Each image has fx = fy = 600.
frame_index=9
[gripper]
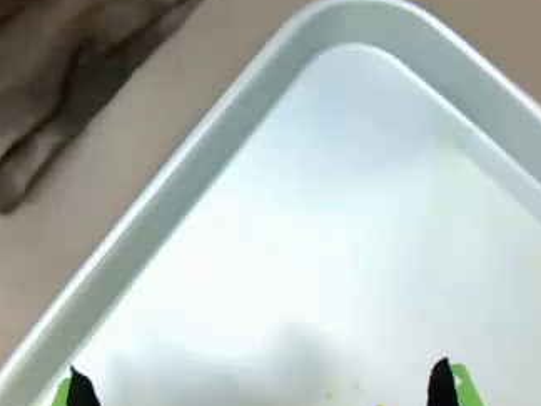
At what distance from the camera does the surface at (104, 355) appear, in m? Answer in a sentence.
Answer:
The range from the camera to the surface at (104, 355) is 0.234m.
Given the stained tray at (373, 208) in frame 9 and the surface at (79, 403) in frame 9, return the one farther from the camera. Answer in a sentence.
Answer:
Comparing how far the stained tray at (373, 208) in frame 9 and the surface at (79, 403) in frame 9 are from the camera, the farther is the stained tray at (373, 208) in frame 9.
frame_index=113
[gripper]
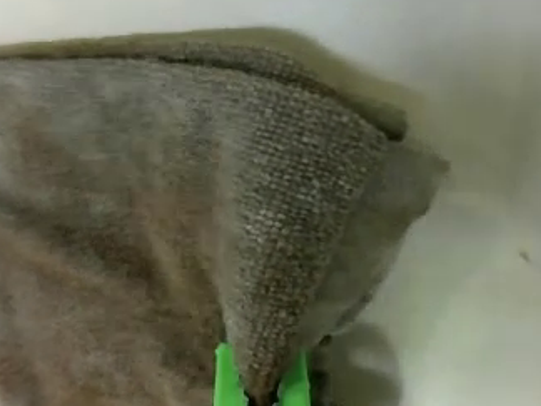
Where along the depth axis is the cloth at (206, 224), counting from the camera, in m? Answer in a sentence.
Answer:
The picture puts the cloth at (206, 224) at a depth of 0.140m.
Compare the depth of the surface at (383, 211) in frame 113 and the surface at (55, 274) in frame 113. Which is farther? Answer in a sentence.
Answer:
Of the two, the surface at (383, 211) in frame 113 and the surface at (55, 274) in frame 113, the farther is the surface at (55, 274) in frame 113.
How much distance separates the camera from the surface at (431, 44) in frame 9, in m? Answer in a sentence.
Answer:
From where the picture was taken, the surface at (431, 44) in frame 9 is about 0.266m away.
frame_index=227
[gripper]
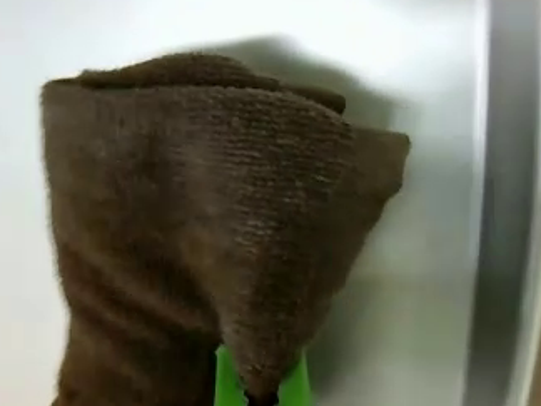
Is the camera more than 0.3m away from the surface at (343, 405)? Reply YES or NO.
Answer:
NO.
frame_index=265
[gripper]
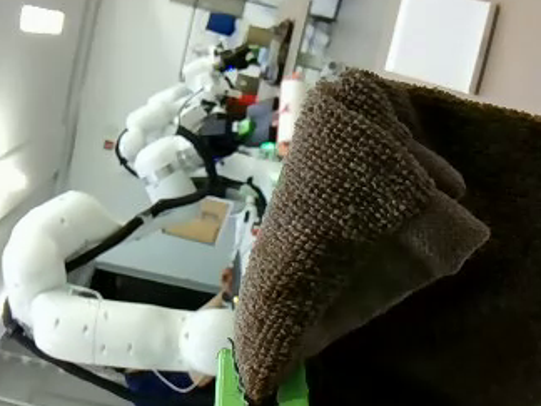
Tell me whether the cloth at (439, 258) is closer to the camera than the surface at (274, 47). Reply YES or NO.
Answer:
YES.
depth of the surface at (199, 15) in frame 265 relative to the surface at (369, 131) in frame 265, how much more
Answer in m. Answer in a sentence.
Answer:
The difference in camera distance, the surface at (199, 15) in frame 265 minus the surface at (369, 131) in frame 265, is 5.962m.
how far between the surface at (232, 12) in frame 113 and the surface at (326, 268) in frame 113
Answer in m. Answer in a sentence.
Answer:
Going straight from the surface at (232, 12) in frame 113 to the surface at (326, 268) in frame 113 covers 0.066m.
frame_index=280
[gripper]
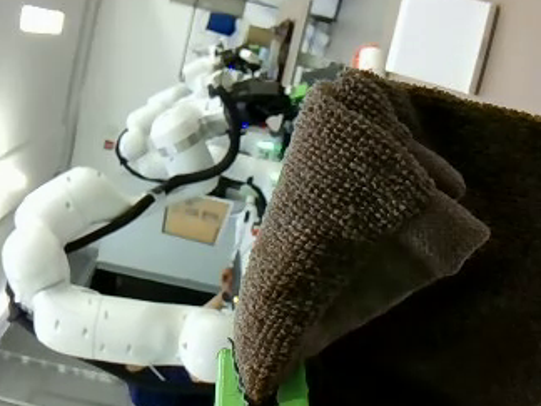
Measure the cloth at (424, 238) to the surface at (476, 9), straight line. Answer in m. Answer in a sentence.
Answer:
Going straight from the cloth at (424, 238) to the surface at (476, 9) covers 0.601m.
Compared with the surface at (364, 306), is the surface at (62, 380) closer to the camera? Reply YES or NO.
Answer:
NO.
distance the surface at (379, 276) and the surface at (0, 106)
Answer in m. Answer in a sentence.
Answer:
The distance separating the surface at (379, 276) and the surface at (0, 106) is roughly 4.318m.
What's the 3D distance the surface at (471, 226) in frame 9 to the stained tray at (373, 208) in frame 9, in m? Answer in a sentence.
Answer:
From the surface at (471, 226) in frame 9 to the stained tray at (373, 208) in frame 9 it is 0.050m.
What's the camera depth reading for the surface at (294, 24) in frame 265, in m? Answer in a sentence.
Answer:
The picture puts the surface at (294, 24) in frame 265 at a depth of 2.386m.
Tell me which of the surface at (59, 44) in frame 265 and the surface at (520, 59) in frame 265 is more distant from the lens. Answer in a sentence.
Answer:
Seen from the camera, of the surface at (59, 44) in frame 265 and the surface at (520, 59) in frame 265 the further one is the surface at (59, 44) in frame 265.
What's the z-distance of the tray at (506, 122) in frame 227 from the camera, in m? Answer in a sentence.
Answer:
From the lens, the tray at (506, 122) in frame 227 is about 0.158m away.
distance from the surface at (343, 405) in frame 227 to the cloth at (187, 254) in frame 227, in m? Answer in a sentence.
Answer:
The distance of the surface at (343, 405) in frame 227 from the cloth at (187, 254) in frame 227 is about 0.100m.
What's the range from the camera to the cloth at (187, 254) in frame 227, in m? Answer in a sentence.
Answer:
Measured from the camera, the cloth at (187, 254) in frame 227 is 0.130m away.
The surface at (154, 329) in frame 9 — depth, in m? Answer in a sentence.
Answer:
As far as I can tell, the surface at (154, 329) in frame 9 is 0.240m from the camera.
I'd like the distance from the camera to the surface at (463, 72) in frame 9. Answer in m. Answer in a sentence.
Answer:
The estimated depth of the surface at (463, 72) in frame 9 from the camera is 0.268m.
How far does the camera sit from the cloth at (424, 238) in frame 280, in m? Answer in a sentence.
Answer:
The distance between the lens and the cloth at (424, 238) in frame 280 is 0.122m.
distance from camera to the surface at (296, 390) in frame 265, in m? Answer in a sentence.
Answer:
The depth at the surface at (296, 390) in frame 265 is 0.119m.
